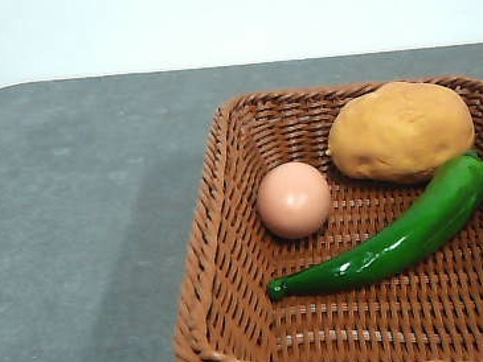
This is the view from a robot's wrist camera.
> the depth at the pale pink fruit near (294, 198), in m? Round it. Tell me briefly.
It's about 0.33 metres away.
> the depth at the green pepper, in m? Round it. Tell me briefly.
It's about 0.31 metres away.
> the depth at the orange-yellow fruit near (400, 131), in m? Round it. Tell me briefly.
It's about 0.36 metres away.
> Looking at the orange-yellow fruit near (400, 131), how wide is it, in m? Round it. Tell me briefly.
Around 0.06 metres across.
> What does the pale pink fruit near (294, 198) measure across, in m? Round it. Tell me briefly.
Approximately 0.04 metres.
